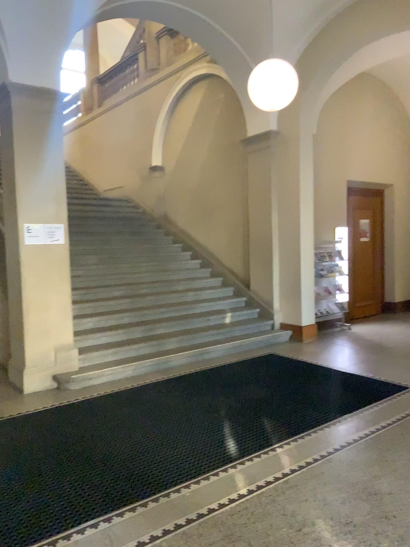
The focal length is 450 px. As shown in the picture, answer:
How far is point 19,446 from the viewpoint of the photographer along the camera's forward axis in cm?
354

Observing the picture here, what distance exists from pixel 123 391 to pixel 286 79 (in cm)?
364

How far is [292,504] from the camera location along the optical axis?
270cm

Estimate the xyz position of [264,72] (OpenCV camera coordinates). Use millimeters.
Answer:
(608, -1952, 4555)

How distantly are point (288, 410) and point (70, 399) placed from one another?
2.17m

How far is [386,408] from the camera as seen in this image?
162 inches

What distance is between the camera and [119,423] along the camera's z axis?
3.96m

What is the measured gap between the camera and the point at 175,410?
13.9 feet

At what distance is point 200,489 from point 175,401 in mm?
1610

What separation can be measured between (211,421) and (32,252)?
266 cm

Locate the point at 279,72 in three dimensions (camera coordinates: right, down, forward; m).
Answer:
(0.76, -1.95, 4.55)

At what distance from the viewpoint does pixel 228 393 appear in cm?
468

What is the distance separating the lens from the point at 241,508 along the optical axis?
268cm

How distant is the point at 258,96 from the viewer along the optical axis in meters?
4.61

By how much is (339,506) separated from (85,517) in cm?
147

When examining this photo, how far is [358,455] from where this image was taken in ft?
10.7

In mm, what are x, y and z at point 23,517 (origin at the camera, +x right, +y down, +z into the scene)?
(-1034, 1428, 2602)
